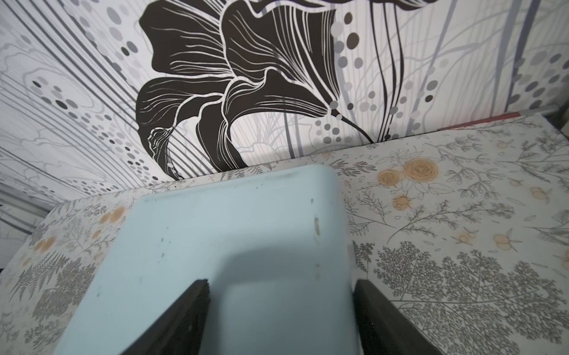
Operator: is the surface at (391, 257) closer than 100 millimeters to the camera
Robot: No
Operator: What depth would a depth sensor at the camera report for the surface at (286, 324)? Roughly is fine.
Robot: 83 millimeters
Operator: Determine the additional camera distance of the surface at (440, 197) over the surface at (290, 238). Roughly is fine.
Robot: 139 millimeters
Operator: Estimate the distance from the camera to the surface at (281, 94). Roughly is fine.
Robot: 295 millimeters
Operator: How far does the surface at (391, 257) sit from the surface at (281, 94)? Roughly is fine.
Robot: 245 millimeters
Operator: how far is the surface at (290, 238) from the surface at (247, 69) in real life
Roughly is fine.
Robot: 245 millimeters
Operator: Find the distance between the surface at (247, 69) and the camera. Roughly is fine.
Robot: 274 millimeters
Operator: Give me the range from the camera to the surface at (292, 79). Roughly is fine.
Robot: 278 millimeters
